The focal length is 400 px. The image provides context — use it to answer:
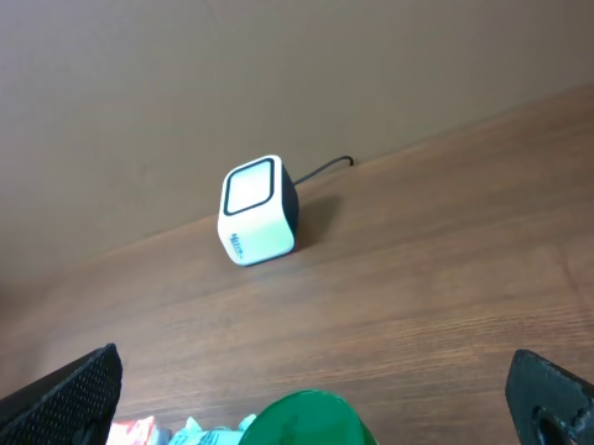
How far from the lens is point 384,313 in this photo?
0.336 meters

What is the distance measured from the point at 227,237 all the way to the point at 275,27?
28.2 cm

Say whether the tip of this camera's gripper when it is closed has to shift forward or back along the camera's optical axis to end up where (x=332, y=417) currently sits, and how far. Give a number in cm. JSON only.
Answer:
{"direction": "forward", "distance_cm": 8.8}

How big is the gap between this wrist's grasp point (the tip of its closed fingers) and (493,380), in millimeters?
204

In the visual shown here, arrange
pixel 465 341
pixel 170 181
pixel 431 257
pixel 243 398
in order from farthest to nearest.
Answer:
pixel 170 181, pixel 431 257, pixel 243 398, pixel 465 341

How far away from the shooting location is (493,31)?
48.0cm

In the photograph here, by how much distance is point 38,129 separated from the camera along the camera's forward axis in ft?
2.226

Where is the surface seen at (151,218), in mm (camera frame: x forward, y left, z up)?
(741, 263, 8)

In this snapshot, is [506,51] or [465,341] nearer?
[465,341]

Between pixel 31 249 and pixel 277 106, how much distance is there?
618 mm

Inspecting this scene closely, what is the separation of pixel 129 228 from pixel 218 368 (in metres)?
0.476

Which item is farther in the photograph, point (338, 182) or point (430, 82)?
point (338, 182)

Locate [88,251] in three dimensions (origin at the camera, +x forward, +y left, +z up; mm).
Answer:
(818, 416, -58)

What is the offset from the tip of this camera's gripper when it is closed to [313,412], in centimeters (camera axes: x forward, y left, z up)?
(9.5, -0.4, -5.6)

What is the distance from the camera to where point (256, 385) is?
0.336m

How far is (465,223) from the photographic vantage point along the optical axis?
0.383m

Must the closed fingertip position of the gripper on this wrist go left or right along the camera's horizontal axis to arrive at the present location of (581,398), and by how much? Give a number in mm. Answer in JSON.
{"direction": "right", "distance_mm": 46}

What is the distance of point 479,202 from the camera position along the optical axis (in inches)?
15.77

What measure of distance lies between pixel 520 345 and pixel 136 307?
46.8cm

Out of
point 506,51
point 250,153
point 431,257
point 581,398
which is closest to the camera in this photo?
point 581,398

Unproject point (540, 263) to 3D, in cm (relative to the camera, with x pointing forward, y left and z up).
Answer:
(30.3, -19.0, -3.2)

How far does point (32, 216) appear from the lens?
2.593ft

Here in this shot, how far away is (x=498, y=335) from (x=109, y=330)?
18.41 inches

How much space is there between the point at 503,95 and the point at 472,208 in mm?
219

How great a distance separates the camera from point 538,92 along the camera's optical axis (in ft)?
1.671

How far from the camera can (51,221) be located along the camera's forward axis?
2.593 ft

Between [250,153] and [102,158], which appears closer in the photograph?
[250,153]
